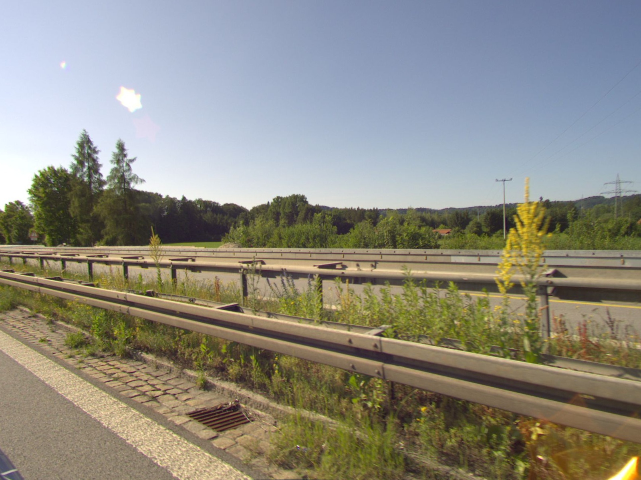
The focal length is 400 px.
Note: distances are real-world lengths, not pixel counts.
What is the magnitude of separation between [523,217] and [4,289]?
12230 millimetres

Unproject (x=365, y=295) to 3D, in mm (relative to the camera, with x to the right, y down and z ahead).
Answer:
(854, 1029, 7752)

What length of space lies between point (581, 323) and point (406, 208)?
17003 mm

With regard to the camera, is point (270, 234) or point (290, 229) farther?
point (270, 234)

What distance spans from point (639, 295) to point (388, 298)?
4056 millimetres

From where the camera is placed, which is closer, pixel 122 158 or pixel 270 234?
pixel 270 234

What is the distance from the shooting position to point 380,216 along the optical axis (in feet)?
66.5

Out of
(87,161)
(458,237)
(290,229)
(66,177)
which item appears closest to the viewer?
(458,237)

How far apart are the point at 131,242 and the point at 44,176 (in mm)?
22560

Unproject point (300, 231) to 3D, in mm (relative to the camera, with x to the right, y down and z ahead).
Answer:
(-1191, -503, 23503)

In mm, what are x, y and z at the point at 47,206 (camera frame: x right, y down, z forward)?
(-38062, -4571, 53311)

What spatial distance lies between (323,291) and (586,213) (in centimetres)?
1364

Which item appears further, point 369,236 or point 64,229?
point 64,229

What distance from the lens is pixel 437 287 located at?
379cm

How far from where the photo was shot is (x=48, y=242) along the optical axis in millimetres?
59002

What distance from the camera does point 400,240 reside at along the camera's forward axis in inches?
761

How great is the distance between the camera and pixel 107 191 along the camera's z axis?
45.4 meters

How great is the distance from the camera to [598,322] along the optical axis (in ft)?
9.73

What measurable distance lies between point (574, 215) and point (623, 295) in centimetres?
1565

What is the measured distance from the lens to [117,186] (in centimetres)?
4391

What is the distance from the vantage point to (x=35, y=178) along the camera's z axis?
55076mm

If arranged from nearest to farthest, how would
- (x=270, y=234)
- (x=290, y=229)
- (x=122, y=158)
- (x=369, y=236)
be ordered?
(x=369, y=236)
(x=290, y=229)
(x=270, y=234)
(x=122, y=158)

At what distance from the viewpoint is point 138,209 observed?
145 ft
